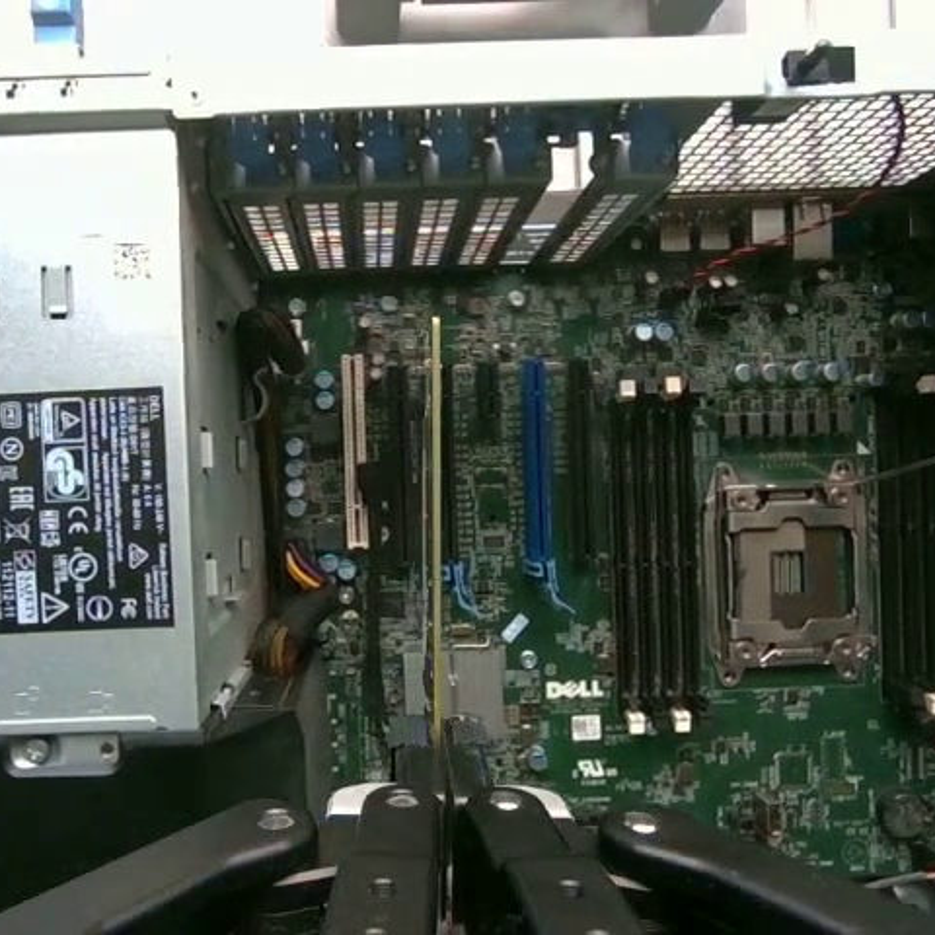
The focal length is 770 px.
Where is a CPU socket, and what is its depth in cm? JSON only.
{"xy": [785, 579], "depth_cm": 34.9}
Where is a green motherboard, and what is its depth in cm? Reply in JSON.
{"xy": [665, 439], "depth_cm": 34.8}
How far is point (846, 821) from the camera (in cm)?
35.2
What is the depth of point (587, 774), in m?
0.351
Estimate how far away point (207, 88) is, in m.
0.199
